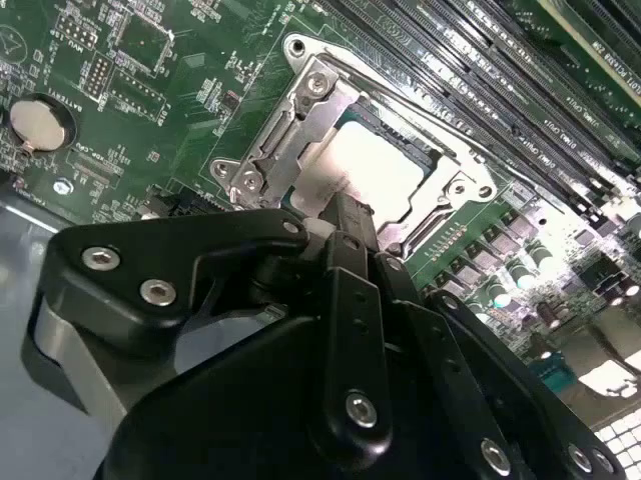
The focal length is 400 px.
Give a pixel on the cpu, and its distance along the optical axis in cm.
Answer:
[375,170], 15.5 cm

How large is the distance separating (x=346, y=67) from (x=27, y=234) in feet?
0.49

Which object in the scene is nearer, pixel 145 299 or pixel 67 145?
pixel 145 299

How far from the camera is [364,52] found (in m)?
0.14

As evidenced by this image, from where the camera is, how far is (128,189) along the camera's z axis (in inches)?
6.75

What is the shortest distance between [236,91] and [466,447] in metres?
0.14

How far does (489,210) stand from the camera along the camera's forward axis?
0.17 meters

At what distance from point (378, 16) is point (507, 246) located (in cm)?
10.9

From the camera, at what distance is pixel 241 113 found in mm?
153

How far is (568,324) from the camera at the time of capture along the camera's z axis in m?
0.20

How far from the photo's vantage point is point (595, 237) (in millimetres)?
179

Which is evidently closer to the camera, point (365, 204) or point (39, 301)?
point (39, 301)

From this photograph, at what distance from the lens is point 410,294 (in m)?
0.11

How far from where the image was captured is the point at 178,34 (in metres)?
0.14

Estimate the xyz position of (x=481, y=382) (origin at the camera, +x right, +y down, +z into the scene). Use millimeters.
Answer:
(41, 37, 100)

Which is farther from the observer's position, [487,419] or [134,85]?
[134,85]

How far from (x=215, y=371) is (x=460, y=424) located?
43 millimetres

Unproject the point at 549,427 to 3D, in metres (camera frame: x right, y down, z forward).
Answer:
(0.048, 0.040, 0.082)
